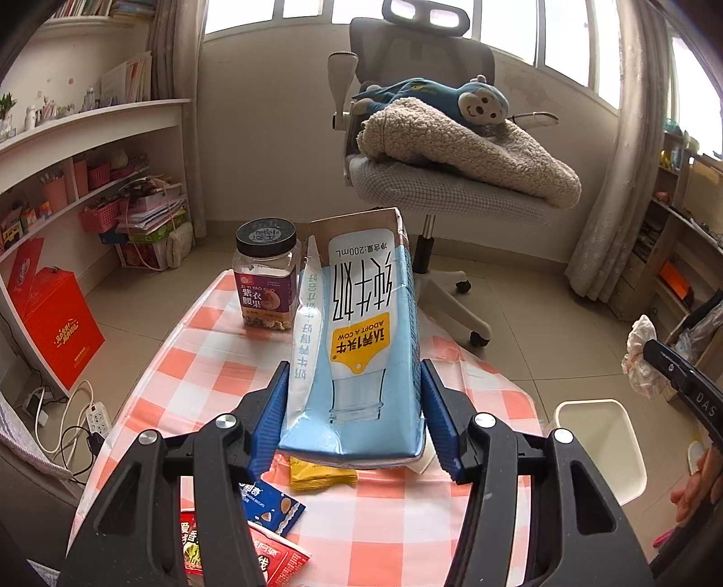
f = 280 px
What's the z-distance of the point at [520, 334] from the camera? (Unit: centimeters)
92.0

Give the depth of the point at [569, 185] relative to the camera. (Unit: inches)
18.7

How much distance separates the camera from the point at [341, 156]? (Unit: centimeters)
111.0

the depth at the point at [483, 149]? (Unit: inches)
16.9

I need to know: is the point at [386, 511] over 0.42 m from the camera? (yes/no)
no

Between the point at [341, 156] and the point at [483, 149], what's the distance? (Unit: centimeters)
82.1

